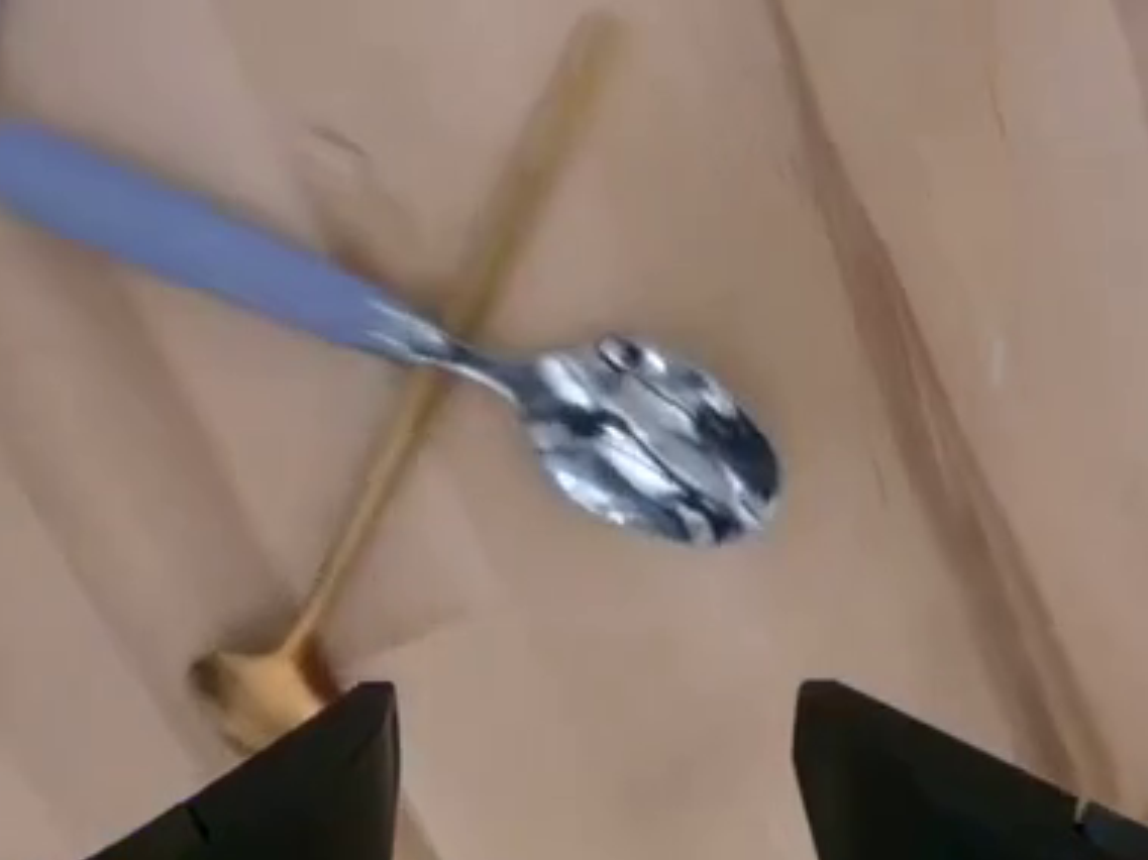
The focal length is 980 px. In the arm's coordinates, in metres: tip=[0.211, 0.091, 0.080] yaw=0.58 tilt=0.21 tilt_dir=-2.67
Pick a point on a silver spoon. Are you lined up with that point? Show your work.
Silver spoon: at (649, 437)
Going straight down, the gripper lands at: (664, 491)
Offset right in the picture ~ -0.004 m
Offset up in the picture ~ 0.011 m
Picture right, in the arm's axes = (cos(yaw), sin(yaw)) = (cos(0.58), sin(0.58)) = (0.836, 0.548)
Picture up, in the arm's axes = (-sin(yaw), cos(yaw)) = (-0.548, 0.836)
Move = offset right * picture right + offset up * picture up = -0.004 * (0.836, 0.548) + 0.011 * (-0.548, 0.836) = (-0.009, 0.007) m
New position = tip + move = (0.211, 0.091) + (-0.009, 0.007) = (0.202, 0.098) m
Length of the move = sqrt((-0.009)**2 + 0.007**2) = 0.011 m
Lined up (within 0.02 m)? 0.011 < 0.02, so yes
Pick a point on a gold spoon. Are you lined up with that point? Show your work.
Gold spoon: at (413, 425)
Going straight down, the gripper lands at: (664, 491)
Offset right in the picture ~ -0.051 m
Offset up in the picture ~ 0.011 m
Picture right, in the arm's axes = (cos(yaw), sin(yaw)) = (cos(0.58), sin(0.58)) = (0.836, 0.548)
Picture up, in the arm's axes = (-sin(yaw), cos(yaw)) = (-0.548, 0.836)
Move = offset right * picture right + offset up * picture up = -0.051 * (0.836, 0.548) + 0.011 * (-0.548, 0.836) = (-0.049, -0.019) m
New position = tip + move = (0.211, 0.091) + (-0.049, -0.019) = (0.162, 0.072) m
Length of the move = sqrt((-0.049)**2 + (-0.019)**2) = 0.053 m
Lined up (within 0.02 m)? 0.053 >= 0.02, so no
